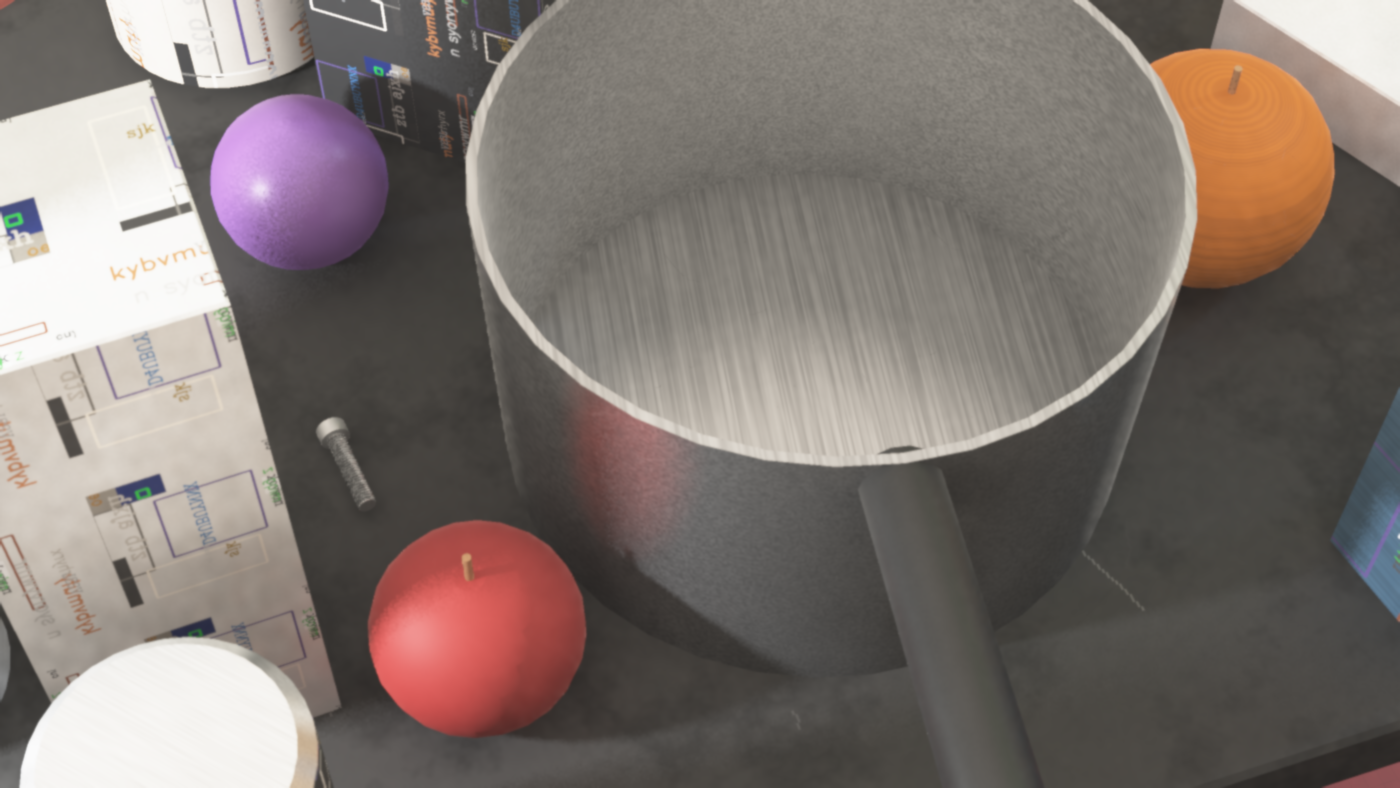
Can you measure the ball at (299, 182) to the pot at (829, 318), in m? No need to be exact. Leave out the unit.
0.17
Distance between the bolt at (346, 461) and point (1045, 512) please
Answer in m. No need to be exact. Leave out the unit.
0.22
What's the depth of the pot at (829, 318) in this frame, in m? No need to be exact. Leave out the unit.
0.71
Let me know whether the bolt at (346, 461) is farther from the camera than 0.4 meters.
Yes
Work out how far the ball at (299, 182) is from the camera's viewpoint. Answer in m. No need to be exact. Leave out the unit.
0.68
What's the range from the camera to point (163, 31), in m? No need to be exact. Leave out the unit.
0.74
